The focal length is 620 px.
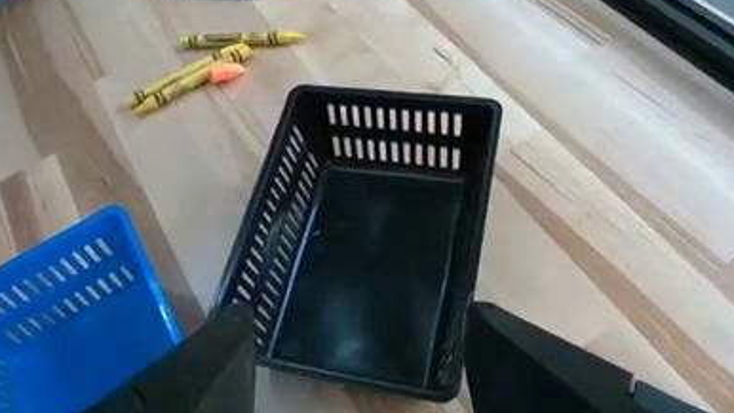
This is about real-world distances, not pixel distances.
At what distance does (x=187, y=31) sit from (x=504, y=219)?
278mm

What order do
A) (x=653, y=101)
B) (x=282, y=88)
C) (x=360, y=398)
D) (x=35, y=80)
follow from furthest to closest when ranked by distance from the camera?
(x=35, y=80) → (x=282, y=88) → (x=653, y=101) → (x=360, y=398)

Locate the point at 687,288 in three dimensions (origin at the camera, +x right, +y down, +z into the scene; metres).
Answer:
(0.154, 0.040, 0.311)

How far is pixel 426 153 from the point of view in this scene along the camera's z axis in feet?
1.143

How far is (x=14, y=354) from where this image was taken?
1.055ft

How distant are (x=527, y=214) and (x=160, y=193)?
0.721ft

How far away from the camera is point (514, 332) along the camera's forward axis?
0.092 meters

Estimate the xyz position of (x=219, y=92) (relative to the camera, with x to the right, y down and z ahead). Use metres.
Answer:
(-0.102, -0.079, 0.420)

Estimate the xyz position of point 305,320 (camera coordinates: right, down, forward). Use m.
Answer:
(-0.033, 0.060, 0.321)

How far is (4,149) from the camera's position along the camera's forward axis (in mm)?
416

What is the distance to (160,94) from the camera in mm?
417

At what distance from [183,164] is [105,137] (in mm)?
68

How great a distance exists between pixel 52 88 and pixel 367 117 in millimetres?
261

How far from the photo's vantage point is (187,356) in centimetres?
7.7

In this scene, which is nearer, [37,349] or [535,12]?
[37,349]

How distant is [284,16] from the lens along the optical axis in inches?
17.83

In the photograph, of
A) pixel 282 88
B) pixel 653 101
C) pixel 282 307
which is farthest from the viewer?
pixel 282 88

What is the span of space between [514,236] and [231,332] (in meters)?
0.268

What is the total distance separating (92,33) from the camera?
0.471 meters

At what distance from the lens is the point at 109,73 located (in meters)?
0.443

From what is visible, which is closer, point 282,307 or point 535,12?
point 282,307

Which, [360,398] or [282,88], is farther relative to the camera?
[282,88]

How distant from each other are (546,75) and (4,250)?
0.357 m
